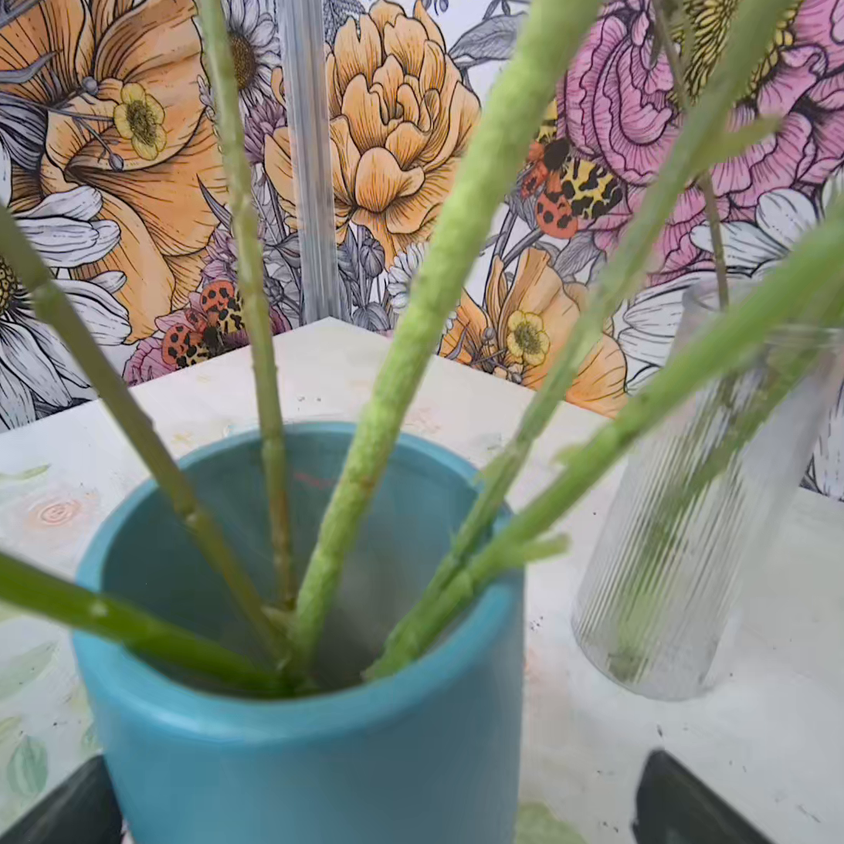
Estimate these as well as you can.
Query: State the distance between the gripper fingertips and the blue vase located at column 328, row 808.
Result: 4 cm
